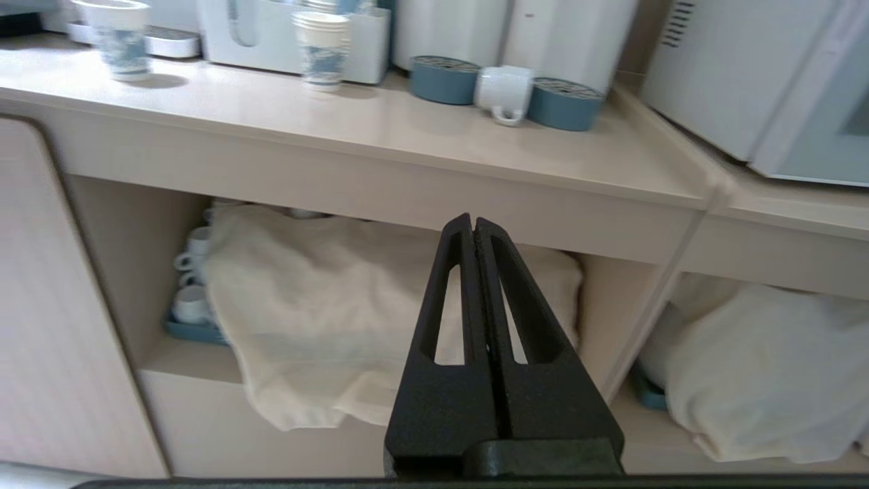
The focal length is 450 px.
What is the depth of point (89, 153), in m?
0.554
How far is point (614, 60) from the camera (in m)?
0.760
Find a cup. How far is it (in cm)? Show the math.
Position in the image: (506, 92)
Endpoints: (497, 122), (508, 65)
Apparent size = √((508 - 497)² + (122 - 65)²) = 58 px
True size ≈ 8.4 cm
Distance = focal length · true size / apparent size = 450 · 8.4 / 58 = 65.2 cm
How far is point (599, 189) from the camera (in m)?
0.528
